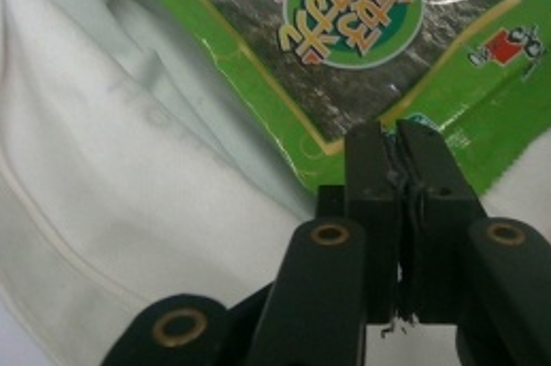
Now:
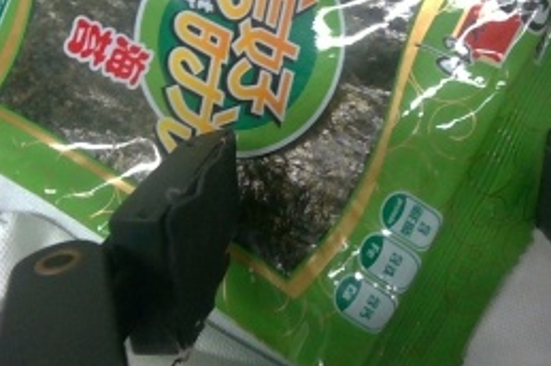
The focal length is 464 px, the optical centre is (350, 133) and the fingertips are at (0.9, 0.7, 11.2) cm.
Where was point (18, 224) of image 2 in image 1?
[151, 56]
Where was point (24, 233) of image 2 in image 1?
[151, 63]
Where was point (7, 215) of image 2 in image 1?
[144, 48]
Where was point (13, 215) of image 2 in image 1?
[149, 50]
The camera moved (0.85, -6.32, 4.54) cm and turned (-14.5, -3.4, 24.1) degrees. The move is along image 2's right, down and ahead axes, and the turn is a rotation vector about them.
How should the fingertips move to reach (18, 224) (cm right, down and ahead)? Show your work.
Match in image 1: (151, 56)
Lens distortion: small
With the camera's turn undone = (151, 56) rotated by (14.5, 3.4, -24.1) degrees = (134, 23)
Disparity in y = 23 - 224 = -201 px
Pixels from centre = 23 - 133 = -110 px
Depth = (focal length * move down - pixels from centre * move ahead) / disparity = (464 * (-6.32) - (-110) * 4.54) / (-201) = (-2932.48 - (-499.4)) / (-201) = -2433.08 / (-201) = 12.1 cm
Right of the camera = (x - centre x) * depth / focal length = (18 - 350) * 12.1 / 464 = -8.7 cm
Down from the camera = (y - centre y) * depth / focal length = (224 - 133) * 12.1 / 464 = 2.4 cm
From the fingertips = (right, down, depth) - fingertips = (-8.7, 2.4, 12.1) - (0.9, 0.7, 11.2) = (-9.6, 1.7, 0.9) cm
If I closed now, would that point be between the fingertips? no
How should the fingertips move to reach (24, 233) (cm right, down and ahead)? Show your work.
Match in image 1: (151, 63)
Lens distortion: small
With the camera's turn undone = (151, 63) rotated by (14.5, 3.4, -24.1) degrees = (138, 30)
Disparity in y = 30 - 233 = -203 px
Pixels from centre = 30 - 133 = -103 px
Depth = (focal length * move down - pixels from centre * move ahead) / disparity = (464 * (-6.32) - (-103) * 4.54) / (-203) = (-2932.48 - (-467.62)) / (-203) = -2464.86 / (-203) = 12.1 cm
Right of the camera = (x - centre x) * depth / focal length = (24 - 350) * 12.1 / 464 = -8.5 cm
Down from the camera = (y - centre y) * depth / focal length = (233 - 133) * 12.1 / 464 = 2.6 cm
From the fingertips = (right, down, depth) - fingertips = (-8.5, 2.6, 12.1) - (0.9, 0.7, 11.2) = (-9.4, 1.9, 0.9) cm
If I closed now, would that point be between the fingertips? no
